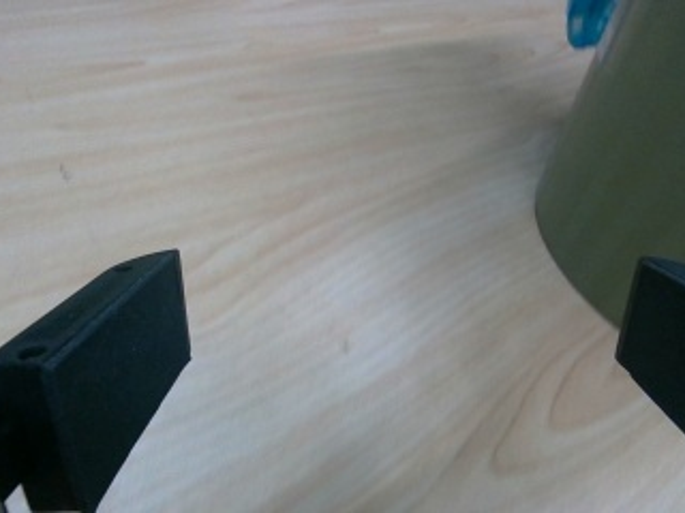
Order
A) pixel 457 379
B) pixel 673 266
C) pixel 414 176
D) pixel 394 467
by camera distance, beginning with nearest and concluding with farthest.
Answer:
pixel 673 266
pixel 394 467
pixel 457 379
pixel 414 176

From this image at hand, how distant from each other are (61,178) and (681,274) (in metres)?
0.221

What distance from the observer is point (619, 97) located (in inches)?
6.66

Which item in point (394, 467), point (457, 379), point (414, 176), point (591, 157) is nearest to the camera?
point (394, 467)

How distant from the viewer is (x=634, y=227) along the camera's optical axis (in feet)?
0.568

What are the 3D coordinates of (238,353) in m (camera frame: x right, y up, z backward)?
(-0.035, -0.033, -0.159)

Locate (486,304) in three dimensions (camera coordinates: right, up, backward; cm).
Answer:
(5.9, -2.0, -18.8)

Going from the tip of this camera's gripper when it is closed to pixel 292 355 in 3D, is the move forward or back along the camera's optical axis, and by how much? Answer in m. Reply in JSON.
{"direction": "forward", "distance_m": 0.048}

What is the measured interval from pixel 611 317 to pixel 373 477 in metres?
0.122

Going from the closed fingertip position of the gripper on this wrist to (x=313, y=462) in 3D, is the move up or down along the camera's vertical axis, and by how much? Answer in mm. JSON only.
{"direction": "down", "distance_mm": 54}

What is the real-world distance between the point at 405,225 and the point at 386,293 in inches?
1.66

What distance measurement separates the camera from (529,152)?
270mm

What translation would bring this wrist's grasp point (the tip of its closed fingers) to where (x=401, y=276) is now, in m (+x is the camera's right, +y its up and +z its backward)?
(0.011, -0.001, -0.078)

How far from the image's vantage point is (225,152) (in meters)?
0.230

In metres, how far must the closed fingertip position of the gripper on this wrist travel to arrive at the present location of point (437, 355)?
0.066

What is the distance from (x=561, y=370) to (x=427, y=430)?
61mm

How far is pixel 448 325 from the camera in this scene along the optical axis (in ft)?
0.584

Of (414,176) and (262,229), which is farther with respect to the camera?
(414,176)

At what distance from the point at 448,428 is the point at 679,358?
3.42 inches

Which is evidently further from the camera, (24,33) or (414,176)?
(24,33)

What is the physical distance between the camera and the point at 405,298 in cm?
18.4

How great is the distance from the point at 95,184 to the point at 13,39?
0.467ft

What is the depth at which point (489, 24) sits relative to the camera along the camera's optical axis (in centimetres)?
40.0

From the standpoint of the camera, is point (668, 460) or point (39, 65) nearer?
point (668, 460)

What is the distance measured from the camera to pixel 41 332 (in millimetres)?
65

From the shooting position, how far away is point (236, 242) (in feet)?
0.629

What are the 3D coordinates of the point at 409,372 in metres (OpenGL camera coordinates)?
(0.024, -0.041, -0.162)
